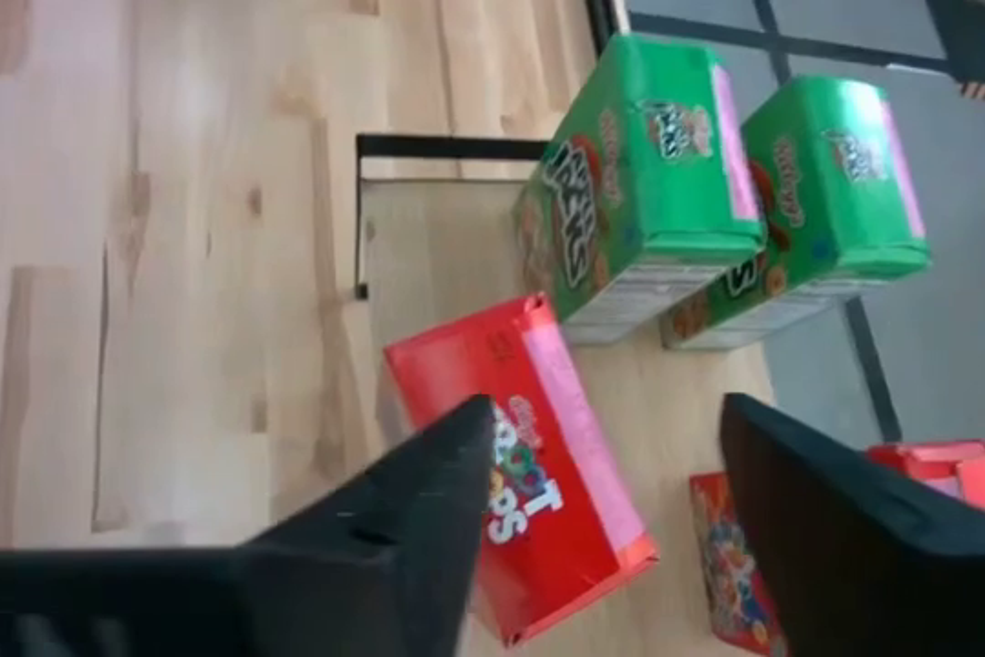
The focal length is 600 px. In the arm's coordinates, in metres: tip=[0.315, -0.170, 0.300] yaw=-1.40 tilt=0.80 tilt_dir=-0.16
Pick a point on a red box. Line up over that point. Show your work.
Red box: pixel (540, 464)
Going straight down, the gripper lands at: (569, 455)
Error right in the image ≈ -0.007 m
Error up in the image ≈ -0.003 m
Image right, in the arm's axes = (cos(yaw), sin(yaw)) = (cos(-1.40), sin(-1.40)) = (0.170, -0.985)
Image up, in the arm's axes = (-sin(yaw), cos(yaw)) = (0.985, 0.170)
Move = error right × image right + error up × image up = -0.007 × (0.170, -0.985) + (-0.003) × (0.985, 0.170) = (-0.004, 0.006) m
Goal = tip + move = (0.315, -0.170) + (-0.004, 0.006) = (0.311, -0.164) m
Length of the move = √((-0.004)² + 0.006²) = 0.007 m
Lined up before moving (within 0.02 m)? 0.007 < 0.02, so yes
